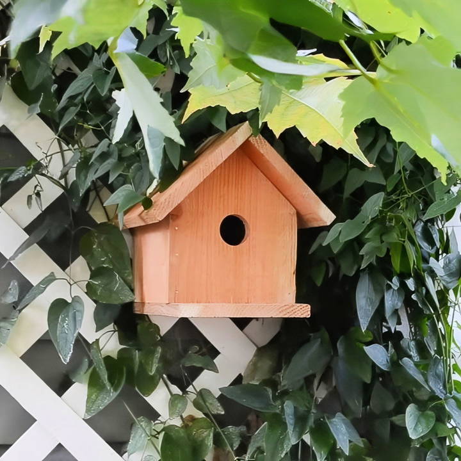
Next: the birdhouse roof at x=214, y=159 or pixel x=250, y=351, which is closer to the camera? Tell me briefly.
The birdhouse roof at x=214, y=159, I think.

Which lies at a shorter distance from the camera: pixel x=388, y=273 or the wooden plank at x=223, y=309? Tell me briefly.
That would be the wooden plank at x=223, y=309.

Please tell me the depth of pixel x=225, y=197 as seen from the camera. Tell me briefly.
It's roughly 105.3 centimeters from the lens.

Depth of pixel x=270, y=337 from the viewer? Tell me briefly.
It's 131.5 centimeters away.

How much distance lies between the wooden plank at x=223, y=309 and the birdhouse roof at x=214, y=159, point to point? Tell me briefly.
It's about 18.0 centimeters.

